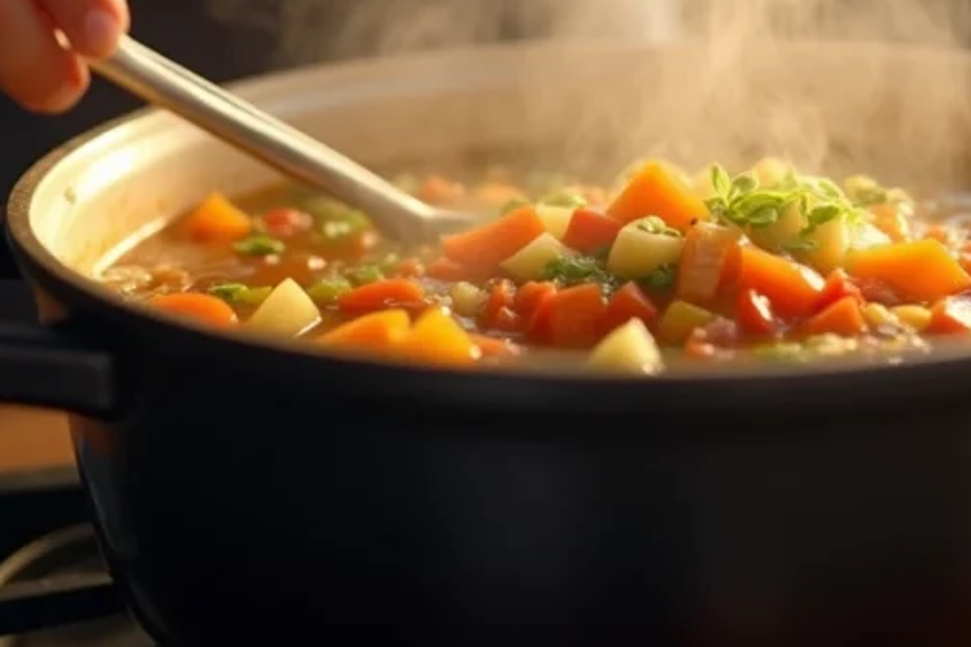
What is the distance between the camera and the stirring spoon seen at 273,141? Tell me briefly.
78.6 centimetres or so.

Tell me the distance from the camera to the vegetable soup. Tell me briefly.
About 73.6 centimetres from the camera.

